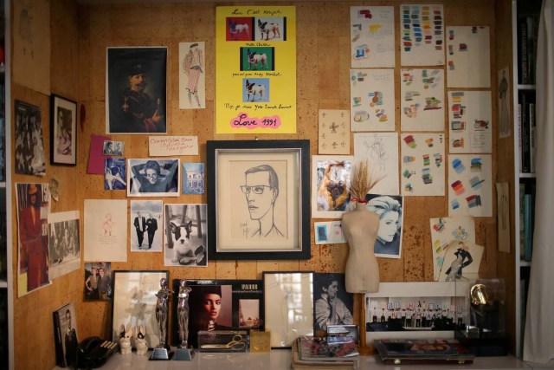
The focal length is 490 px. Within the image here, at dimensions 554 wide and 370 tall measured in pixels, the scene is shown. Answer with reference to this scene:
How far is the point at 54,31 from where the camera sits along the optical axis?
2168 mm

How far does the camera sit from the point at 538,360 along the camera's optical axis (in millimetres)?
2084

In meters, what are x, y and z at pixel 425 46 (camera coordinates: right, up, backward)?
(0.73, 0.68, -2.39)

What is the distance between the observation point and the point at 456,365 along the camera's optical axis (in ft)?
6.90

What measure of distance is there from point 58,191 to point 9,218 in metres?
0.40

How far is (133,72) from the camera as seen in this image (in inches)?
94.9

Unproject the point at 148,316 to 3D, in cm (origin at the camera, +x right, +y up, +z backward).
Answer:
(-62, -63, -235)

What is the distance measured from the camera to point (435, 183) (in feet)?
7.85

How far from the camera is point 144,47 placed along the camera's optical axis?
2406 millimetres

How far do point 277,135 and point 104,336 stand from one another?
1.30 m

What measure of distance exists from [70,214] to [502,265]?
2.05 meters

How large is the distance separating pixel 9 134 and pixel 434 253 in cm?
192

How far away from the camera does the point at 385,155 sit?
94.0 inches

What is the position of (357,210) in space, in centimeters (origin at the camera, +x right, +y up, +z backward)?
(38, -12, -231)

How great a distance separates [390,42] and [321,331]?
4.75ft

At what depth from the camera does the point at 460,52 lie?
239cm

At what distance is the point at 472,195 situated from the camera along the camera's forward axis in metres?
2.39

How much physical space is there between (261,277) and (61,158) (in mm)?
1080
